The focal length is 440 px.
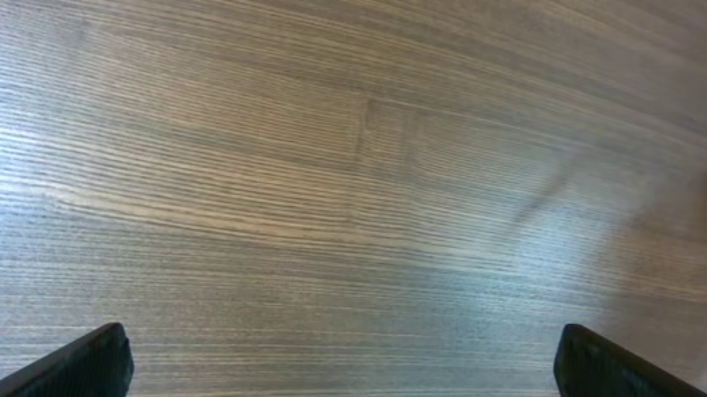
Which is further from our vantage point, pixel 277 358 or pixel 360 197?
pixel 360 197

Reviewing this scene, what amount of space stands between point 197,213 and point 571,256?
274 millimetres

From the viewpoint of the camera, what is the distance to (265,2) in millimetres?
263

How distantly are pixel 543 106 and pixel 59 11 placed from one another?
321 millimetres

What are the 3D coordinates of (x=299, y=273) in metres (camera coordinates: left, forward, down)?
(0.032, 0.263, 0.044)

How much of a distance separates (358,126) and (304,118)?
0.036 metres

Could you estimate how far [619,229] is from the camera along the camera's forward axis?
35.9cm

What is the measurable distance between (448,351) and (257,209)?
0.159 meters

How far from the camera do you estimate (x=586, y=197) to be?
1.143 ft

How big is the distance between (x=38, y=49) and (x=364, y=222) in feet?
0.658

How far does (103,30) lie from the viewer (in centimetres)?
23.0

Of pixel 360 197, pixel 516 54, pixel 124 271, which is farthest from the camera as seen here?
pixel 516 54

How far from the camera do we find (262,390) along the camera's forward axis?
253 millimetres

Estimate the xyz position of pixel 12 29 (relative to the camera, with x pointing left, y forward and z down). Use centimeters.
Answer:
(17.2, 21.6, -8.6)

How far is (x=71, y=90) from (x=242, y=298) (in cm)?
14.3

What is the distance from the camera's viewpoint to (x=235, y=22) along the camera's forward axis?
0.256 m

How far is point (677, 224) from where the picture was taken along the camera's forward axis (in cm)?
38.5

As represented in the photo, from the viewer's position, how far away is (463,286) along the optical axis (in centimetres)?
30.4

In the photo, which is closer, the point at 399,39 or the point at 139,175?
the point at 139,175

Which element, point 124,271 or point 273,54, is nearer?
point 124,271

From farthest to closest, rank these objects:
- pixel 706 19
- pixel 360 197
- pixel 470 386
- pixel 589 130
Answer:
1. pixel 706 19
2. pixel 589 130
3. pixel 470 386
4. pixel 360 197

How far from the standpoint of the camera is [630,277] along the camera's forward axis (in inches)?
14.23

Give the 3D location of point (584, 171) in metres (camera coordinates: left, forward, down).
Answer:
(-0.182, 0.348, -0.022)
